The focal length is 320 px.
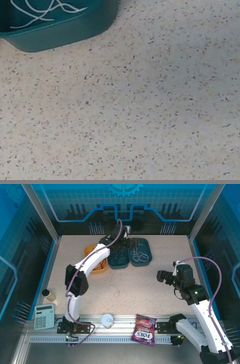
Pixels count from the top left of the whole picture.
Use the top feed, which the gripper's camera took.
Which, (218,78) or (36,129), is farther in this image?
(36,129)

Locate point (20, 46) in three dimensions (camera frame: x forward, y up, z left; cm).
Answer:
(37.4, 5.1, 11.7)

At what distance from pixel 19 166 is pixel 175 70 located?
20.2 cm

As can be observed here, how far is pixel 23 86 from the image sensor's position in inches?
15.35

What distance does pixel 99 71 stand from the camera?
1.226ft

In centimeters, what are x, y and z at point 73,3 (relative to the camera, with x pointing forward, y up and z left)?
(41.5, 11.2, 6.0)

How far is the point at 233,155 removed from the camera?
0.31 m

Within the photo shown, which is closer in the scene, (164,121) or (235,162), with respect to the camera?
(235,162)

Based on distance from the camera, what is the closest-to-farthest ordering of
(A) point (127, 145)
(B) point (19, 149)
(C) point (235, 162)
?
(C) point (235, 162) → (A) point (127, 145) → (B) point (19, 149)

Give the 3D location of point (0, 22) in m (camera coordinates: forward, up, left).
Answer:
(0.395, 0.084, 0.149)

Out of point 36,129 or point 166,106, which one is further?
point 36,129

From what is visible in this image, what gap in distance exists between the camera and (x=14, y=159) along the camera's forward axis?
35.7cm

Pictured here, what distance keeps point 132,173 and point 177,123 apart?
69mm

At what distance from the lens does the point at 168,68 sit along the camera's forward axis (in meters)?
0.36

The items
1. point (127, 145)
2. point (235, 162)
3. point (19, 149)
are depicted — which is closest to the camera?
point (235, 162)

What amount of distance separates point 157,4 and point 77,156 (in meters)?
0.20

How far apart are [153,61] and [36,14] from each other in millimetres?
173

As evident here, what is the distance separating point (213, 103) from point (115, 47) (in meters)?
0.13

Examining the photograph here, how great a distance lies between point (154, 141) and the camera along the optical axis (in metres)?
0.33

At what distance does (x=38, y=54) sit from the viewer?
1.321 feet

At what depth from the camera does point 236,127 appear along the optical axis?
318 mm

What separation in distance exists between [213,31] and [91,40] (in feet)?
0.47

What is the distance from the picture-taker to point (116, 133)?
34.2 centimetres
